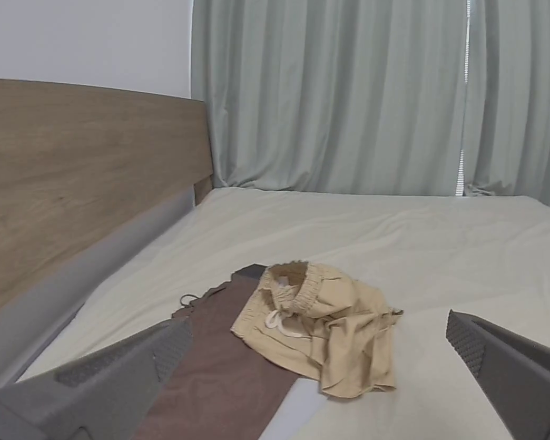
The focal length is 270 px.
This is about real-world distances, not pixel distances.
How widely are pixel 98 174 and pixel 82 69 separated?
0.994 ft

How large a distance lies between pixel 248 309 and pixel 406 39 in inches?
57.64

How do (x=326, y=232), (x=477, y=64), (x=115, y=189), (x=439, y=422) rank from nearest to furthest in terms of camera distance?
(x=439, y=422), (x=115, y=189), (x=326, y=232), (x=477, y=64)

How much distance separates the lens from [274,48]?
1233mm

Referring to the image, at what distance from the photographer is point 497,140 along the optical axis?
1211 millimetres

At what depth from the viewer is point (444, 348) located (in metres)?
0.44

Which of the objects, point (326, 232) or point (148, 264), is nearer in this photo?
point (148, 264)

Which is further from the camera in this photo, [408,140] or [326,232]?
[408,140]

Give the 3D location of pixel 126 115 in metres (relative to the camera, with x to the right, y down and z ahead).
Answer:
(-0.460, -0.302, 0.750)

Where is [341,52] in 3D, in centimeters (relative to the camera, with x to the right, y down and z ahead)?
(32.8, -86.4, 122.5)

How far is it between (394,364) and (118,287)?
616 mm

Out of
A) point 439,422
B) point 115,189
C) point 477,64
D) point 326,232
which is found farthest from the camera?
point 477,64

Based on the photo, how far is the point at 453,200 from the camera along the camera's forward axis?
130.6cm

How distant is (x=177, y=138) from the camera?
108.7cm

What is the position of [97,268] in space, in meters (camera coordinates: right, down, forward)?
(-0.492, 0.143, 0.701)

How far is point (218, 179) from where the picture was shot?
148.9 centimetres

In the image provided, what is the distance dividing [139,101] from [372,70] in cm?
111.4

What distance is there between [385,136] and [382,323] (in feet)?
3.76

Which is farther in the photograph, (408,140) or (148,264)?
(408,140)

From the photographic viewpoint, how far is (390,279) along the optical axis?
0.67 m

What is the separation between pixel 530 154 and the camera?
4.030ft

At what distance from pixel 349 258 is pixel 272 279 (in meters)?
0.29

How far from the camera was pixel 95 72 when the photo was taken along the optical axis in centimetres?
66.5
